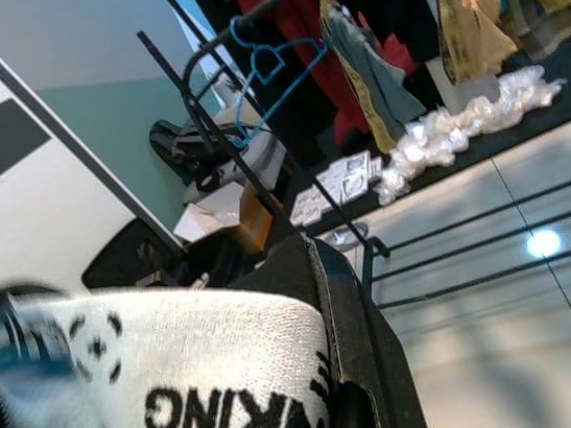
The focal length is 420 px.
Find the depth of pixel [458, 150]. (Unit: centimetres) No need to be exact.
151 centimetres
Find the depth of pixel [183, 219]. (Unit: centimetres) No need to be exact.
189 centimetres
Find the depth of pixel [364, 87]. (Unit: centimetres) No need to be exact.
72 centimetres
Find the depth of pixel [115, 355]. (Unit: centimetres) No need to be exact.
7 centimetres
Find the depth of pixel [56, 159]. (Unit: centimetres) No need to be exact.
154 centimetres
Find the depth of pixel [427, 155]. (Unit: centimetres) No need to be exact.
155 centimetres
